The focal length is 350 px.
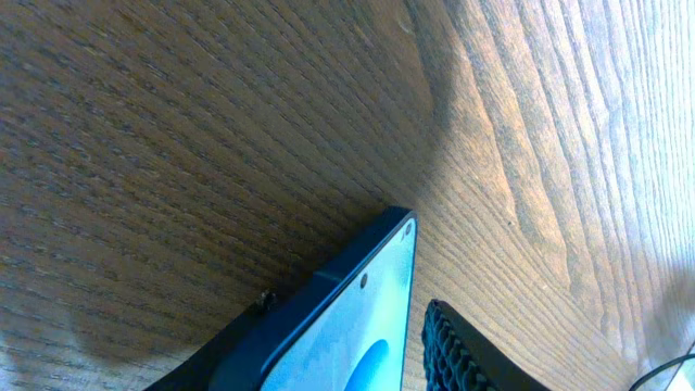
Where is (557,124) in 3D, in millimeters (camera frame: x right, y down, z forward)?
(84, -29, 143)

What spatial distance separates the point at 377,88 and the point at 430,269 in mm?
69

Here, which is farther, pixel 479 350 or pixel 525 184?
pixel 525 184

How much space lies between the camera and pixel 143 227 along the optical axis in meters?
0.073

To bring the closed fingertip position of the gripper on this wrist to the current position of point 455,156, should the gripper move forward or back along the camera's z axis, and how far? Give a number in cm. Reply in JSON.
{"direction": "forward", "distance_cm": 2.1}

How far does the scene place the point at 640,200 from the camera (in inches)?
8.54

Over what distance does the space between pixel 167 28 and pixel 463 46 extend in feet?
0.258

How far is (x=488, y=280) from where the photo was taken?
0.151 metres

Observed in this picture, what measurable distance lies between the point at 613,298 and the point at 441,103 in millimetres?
237

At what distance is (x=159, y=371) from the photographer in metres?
0.084

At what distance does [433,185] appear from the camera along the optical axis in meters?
0.115

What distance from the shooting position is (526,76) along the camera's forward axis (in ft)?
0.402

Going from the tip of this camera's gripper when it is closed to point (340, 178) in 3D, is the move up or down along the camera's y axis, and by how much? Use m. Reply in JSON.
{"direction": "up", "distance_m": 0.038}

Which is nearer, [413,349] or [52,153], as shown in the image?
[52,153]

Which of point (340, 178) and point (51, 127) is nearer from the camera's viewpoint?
point (51, 127)

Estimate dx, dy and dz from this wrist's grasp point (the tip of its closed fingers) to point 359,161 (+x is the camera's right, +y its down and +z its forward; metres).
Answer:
(0.004, -0.043, 0.001)

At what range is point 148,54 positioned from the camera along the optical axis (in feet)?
0.211

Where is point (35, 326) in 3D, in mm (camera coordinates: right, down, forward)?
(-61, 25, 68)

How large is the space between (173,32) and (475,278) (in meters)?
0.133

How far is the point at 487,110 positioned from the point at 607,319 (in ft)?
0.766

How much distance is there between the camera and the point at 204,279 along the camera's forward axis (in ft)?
0.273

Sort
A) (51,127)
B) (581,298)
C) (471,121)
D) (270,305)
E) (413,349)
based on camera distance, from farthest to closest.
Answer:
(581,298) → (413,349) → (471,121) → (270,305) → (51,127)

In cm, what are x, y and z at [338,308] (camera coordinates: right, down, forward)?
(-0.3, 2.5, 7.9)

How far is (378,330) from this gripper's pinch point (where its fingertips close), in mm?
12

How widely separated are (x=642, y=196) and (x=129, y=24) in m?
0.272

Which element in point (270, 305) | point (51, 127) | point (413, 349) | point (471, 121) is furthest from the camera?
point (413, 349)

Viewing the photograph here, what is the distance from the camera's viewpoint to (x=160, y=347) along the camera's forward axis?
0.271 feet
